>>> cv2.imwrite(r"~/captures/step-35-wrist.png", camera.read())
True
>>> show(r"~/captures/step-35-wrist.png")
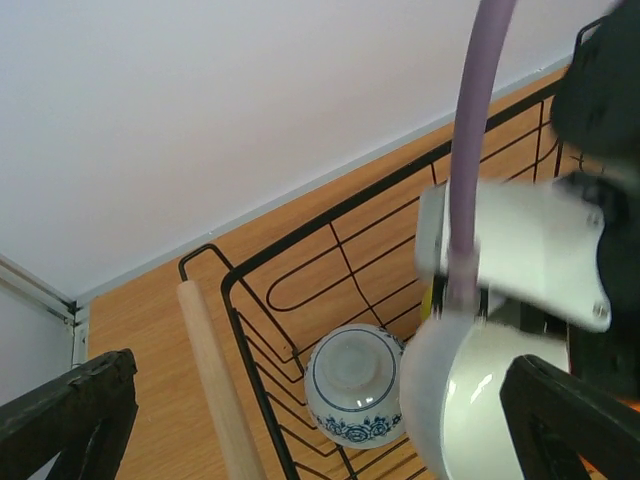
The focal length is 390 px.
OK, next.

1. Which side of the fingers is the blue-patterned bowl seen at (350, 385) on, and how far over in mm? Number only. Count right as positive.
+26
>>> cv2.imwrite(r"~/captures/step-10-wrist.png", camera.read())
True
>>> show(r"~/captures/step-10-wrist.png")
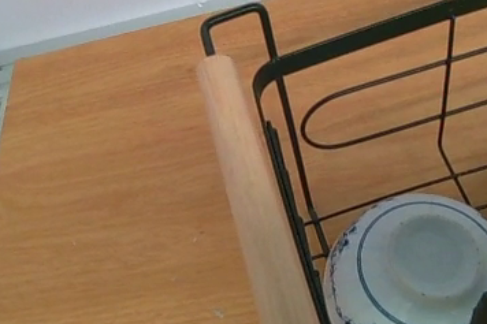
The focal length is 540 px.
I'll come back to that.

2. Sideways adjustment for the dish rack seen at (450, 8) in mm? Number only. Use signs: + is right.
+125
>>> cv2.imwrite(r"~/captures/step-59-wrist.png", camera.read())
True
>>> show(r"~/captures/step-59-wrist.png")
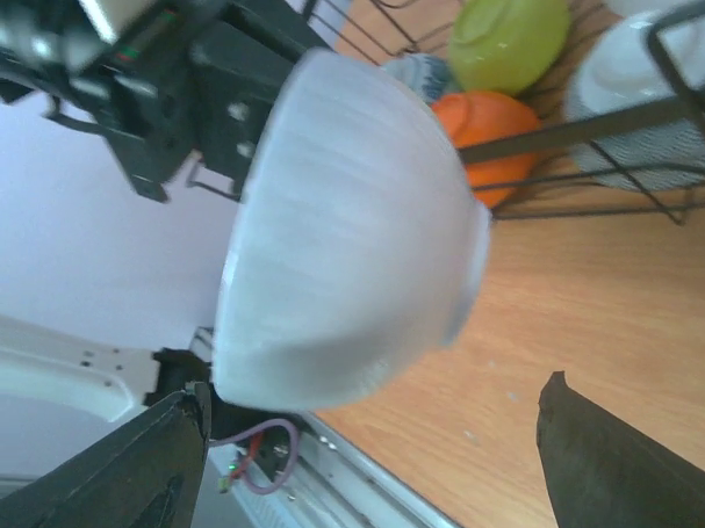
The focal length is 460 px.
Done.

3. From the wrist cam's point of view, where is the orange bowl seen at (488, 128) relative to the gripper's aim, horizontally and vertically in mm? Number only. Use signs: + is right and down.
+86, -7
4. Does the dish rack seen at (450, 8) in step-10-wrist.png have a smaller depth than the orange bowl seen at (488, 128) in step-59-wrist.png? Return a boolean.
true
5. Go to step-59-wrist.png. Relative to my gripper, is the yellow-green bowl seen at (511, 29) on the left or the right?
right
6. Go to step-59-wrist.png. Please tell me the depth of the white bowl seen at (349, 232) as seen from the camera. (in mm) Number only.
106
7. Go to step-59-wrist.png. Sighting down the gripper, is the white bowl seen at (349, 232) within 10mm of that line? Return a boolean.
false
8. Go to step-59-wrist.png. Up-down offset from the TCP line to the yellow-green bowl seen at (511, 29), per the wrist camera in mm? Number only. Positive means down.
-74
